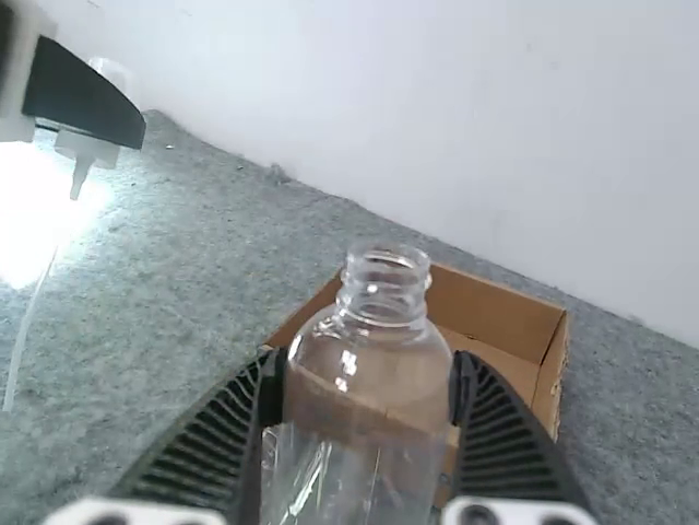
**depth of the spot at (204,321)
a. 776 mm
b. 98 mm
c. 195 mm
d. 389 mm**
d

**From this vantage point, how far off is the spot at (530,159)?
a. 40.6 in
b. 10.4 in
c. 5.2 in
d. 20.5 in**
d

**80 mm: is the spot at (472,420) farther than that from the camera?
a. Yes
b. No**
a

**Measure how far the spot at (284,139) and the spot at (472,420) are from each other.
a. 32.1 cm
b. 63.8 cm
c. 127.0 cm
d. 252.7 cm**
b

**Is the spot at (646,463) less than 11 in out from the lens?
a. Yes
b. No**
b

